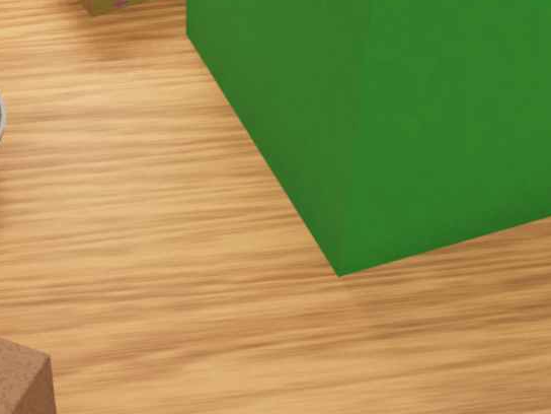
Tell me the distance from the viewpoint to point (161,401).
0.692 m
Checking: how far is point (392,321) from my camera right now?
0.743 m
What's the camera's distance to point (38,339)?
0.719 m
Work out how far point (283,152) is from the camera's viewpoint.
0.802 m
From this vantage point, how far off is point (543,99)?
0.733 m
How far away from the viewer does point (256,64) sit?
0.807 m
